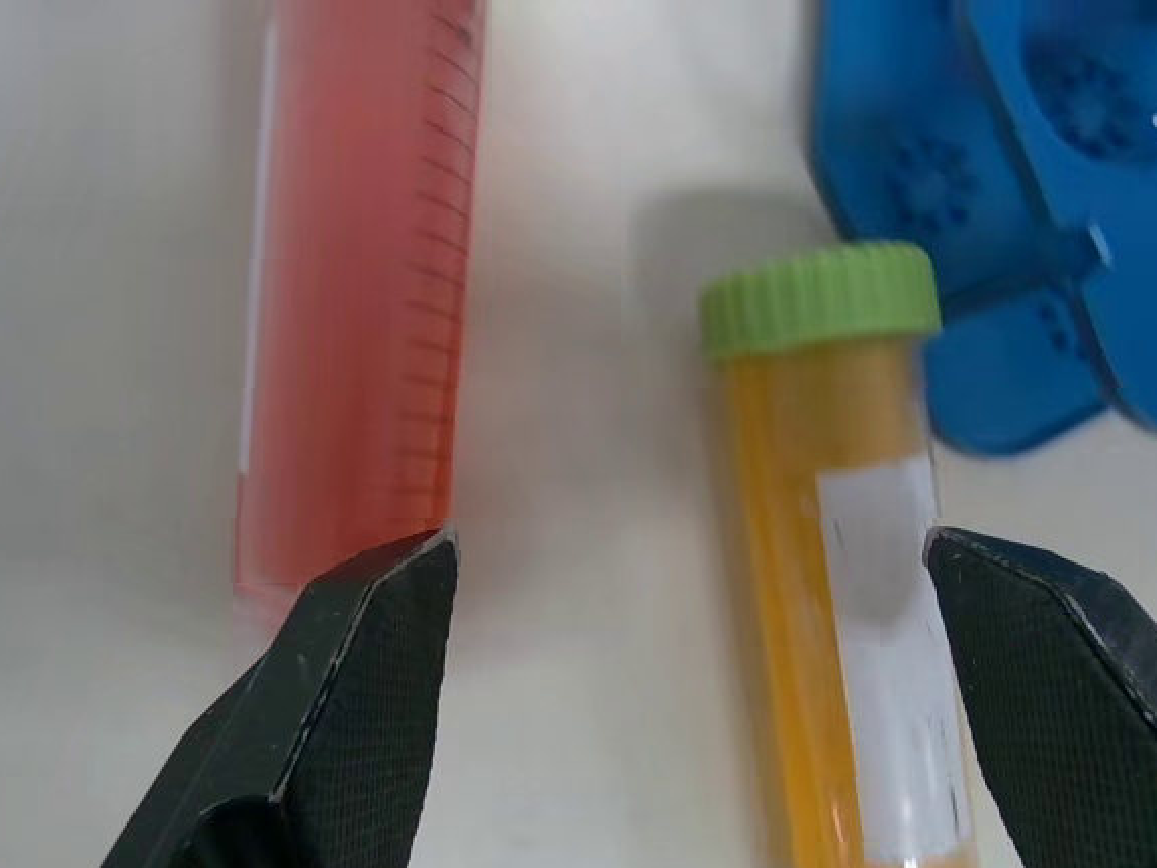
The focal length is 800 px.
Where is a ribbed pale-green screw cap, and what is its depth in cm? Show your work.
Location: (870, 288)
Opposite edges: (700, 314), (932, 284)
Size in the image = √((932 - 700)² + (314 - 284)²) = 234 px
True size ≈ 3.4 cm
Depth = focal length × true size / size in the image = 800 × 3.4 / 234 = 11.6 cm
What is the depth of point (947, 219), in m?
0.130
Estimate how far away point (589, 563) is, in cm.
12.8
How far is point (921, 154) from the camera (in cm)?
13.3
